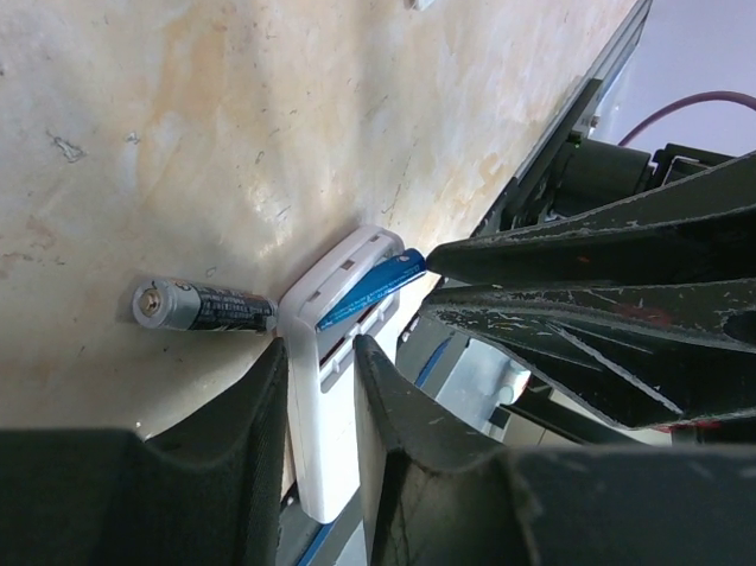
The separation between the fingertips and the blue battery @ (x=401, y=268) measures 3.7 centimeters.
